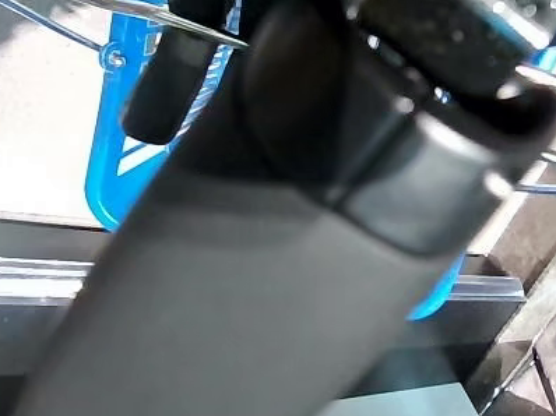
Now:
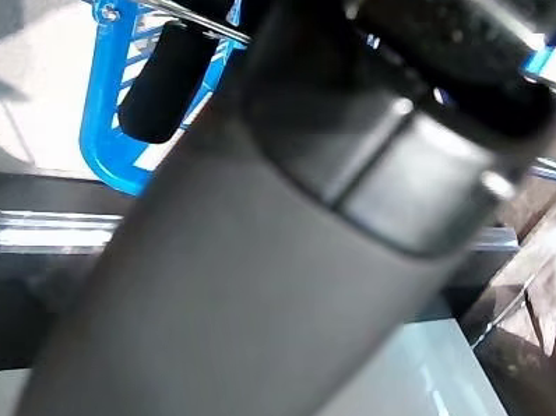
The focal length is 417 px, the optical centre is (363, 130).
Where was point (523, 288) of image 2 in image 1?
[531, 345]
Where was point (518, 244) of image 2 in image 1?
[525, 295]
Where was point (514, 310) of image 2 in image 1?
[523, 371]
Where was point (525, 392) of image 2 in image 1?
out of view
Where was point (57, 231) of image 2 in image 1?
[22, 278]
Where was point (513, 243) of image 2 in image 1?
[519, 293]
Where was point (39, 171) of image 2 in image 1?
[8, 213]
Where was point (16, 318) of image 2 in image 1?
out of view
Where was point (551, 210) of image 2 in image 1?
out of view
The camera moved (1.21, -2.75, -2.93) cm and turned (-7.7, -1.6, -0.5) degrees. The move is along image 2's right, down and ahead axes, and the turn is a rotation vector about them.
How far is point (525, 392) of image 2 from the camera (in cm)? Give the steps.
Match in image 1: out of view, so can't triangulate
Estimated depth ~ 107.6 cm
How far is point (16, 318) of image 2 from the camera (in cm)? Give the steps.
Match in image 1: out of view, so can't triangulate
Estimated depth ~ 54.6 cm
